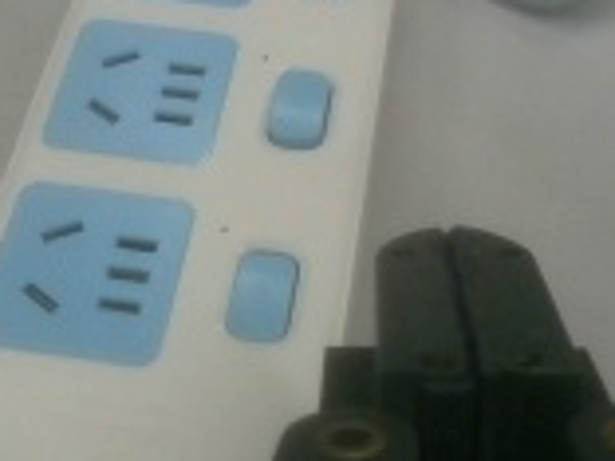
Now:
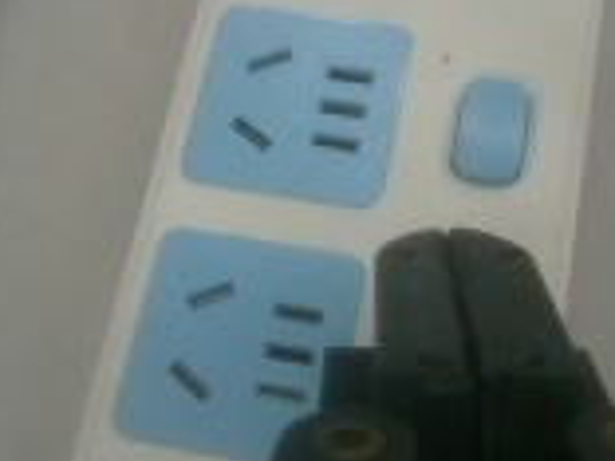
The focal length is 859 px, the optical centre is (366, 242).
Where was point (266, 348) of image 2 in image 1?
[107, 271]
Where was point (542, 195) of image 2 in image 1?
[340, 155]
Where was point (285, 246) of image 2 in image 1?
[128, 194]
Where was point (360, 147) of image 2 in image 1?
[193, 121]
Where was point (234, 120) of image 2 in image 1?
[89, 101]
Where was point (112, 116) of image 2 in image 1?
out of view
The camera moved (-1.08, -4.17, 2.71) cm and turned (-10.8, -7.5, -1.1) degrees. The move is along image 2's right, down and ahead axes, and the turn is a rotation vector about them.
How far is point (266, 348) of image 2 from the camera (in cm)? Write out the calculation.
In image 1: (107, 271)
Lens distortion: small
Without the rotation = (107, 271) rotated by (10.8, 7.5, 1.1) degrees = (225, 106)
Parallax in y = 106 − 348 = -242 px
Pixels from centre = 106 − 242 = -136 px
Depth = (focal length × move down − pixels from centre × move ahead) ÷ parallax = (859 × (-4.17) − (-136) × 2.71) ÷ (-242) = (-3582.03 − (-368.56)) ÷ (-242) = -3213.47 ÷ (-242) = 13.3 cm
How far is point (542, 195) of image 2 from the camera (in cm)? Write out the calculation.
In image 1: (340, 155)
Lens distortion: small
Without the rotation = (340, 155) rotated by (10.8, 7.5, 1.1) degrees = (458, -14)
Parallax in y = -14 − 195 = -209 px
Pixels from centre = -14 − 242 = -256 px
Depth = (focal length × move down − pixels from centre × move ahead) ÷ parallax = (859 × (-4.17) − (-256) × 2.71) ÷ (-209) = (-3582.03 − (-693.76)) ÷ (-209) = -2888.27 ÷ (-209) = 13.8 cm
